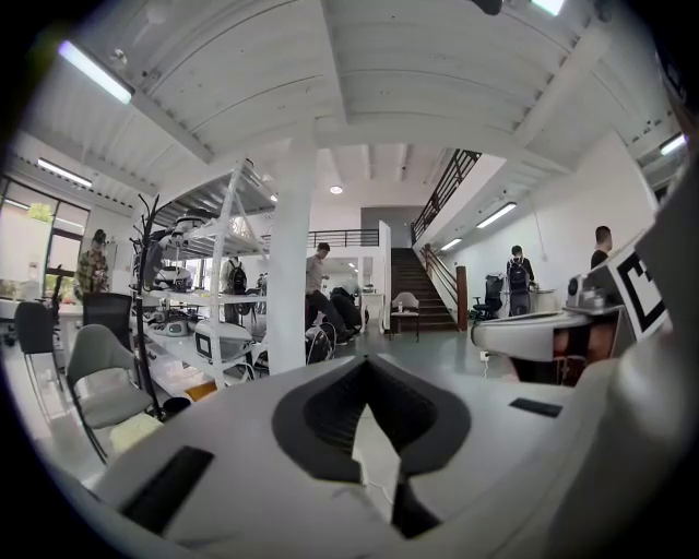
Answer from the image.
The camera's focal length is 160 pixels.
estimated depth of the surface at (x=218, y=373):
66 cm
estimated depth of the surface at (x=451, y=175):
324 cm
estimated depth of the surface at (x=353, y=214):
644 cm
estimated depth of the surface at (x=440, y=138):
121 cm
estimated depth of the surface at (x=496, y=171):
149 cm
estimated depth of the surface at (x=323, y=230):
644 cm
